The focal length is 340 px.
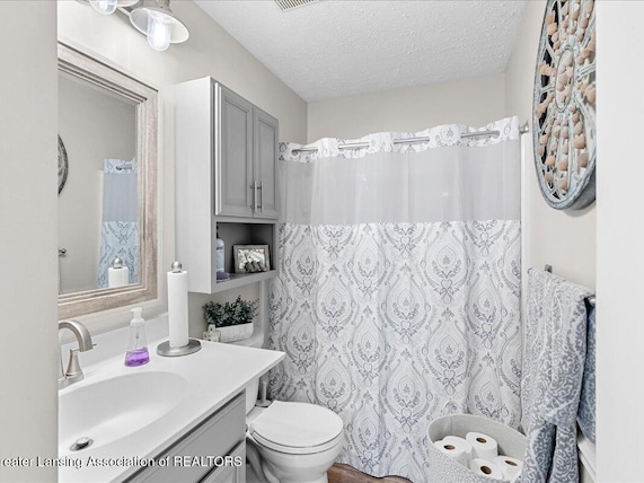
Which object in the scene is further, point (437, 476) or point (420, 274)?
point (420, 274)

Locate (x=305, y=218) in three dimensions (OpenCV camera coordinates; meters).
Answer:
(-0.11, -0.15, 2.28)

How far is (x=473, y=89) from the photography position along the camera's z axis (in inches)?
97.9

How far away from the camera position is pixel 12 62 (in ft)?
1.00

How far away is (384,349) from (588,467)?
3.98 ft

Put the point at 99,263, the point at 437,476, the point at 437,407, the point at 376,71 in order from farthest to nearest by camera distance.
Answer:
the point at 376,71, the point at 437,407, the point at 437,476, the point at 99,263

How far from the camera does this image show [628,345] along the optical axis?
0.37 metres

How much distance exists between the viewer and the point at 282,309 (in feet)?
7.58

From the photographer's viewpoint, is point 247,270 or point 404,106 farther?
point 404,106

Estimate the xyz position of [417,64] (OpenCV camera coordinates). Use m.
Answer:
(0.64, -1.17, 2.29)

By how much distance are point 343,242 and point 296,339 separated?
2.40 ft

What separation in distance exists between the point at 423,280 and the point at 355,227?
0.50 meters

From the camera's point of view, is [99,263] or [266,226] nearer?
[99,263]

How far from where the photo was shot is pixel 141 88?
1413mm

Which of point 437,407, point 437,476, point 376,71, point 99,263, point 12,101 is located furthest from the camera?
point 376,71

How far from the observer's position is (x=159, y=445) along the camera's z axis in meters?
0.80

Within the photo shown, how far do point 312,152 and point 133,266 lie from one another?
52.3 inches

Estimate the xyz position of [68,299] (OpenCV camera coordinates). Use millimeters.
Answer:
(-875, 201, 1157)

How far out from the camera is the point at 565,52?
1022 mm

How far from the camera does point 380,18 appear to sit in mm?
1825

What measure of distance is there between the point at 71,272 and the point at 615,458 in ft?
4.78

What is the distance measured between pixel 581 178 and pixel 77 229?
1582 millimetres

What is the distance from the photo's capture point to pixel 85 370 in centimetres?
117
